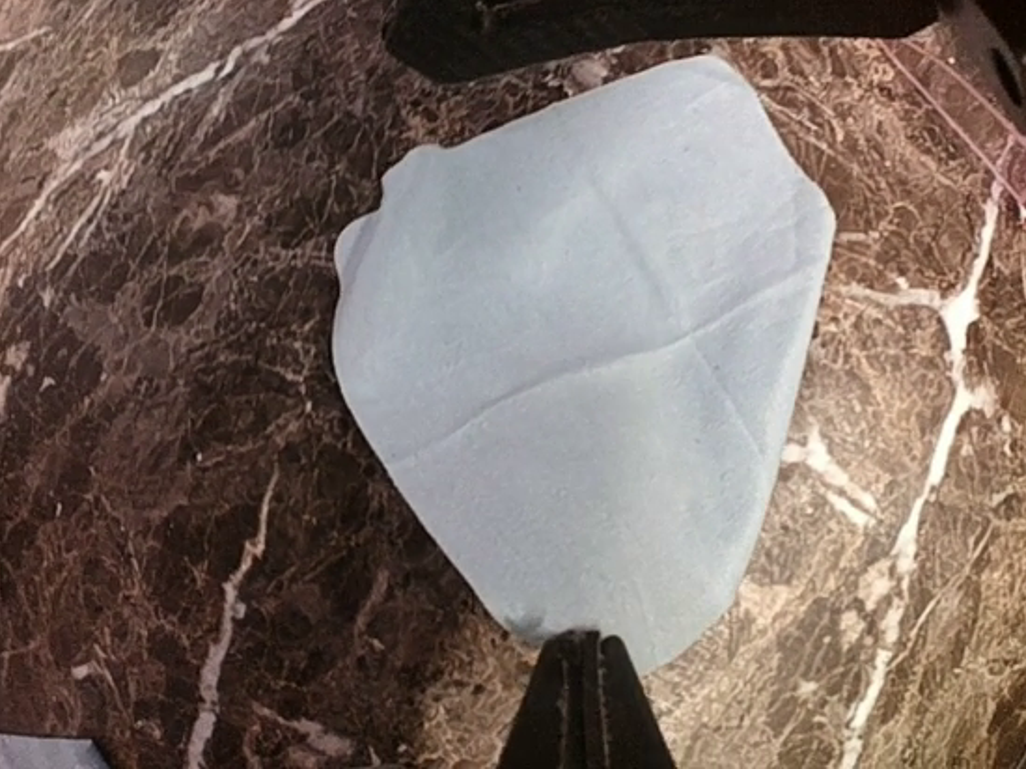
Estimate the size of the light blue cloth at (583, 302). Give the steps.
Actual size ≈ 12.2 cm
Edges: (475, 141), (750, 550)
Size in the image = sqrt((750 - 475)^2 + (550 - 141)^2) = 493 px
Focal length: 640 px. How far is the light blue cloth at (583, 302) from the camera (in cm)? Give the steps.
Distance = focal length * actual size / size in the image = 640 * 12.2 / 493 = 15.8 cm
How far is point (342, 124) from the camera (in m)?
0.164
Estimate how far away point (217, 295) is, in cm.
15.0
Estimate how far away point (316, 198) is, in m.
0.158
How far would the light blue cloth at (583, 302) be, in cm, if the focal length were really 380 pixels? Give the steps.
Distance = focal length * actual size / size in the image = 380 * 12.2 / 493 = 9.4 cm
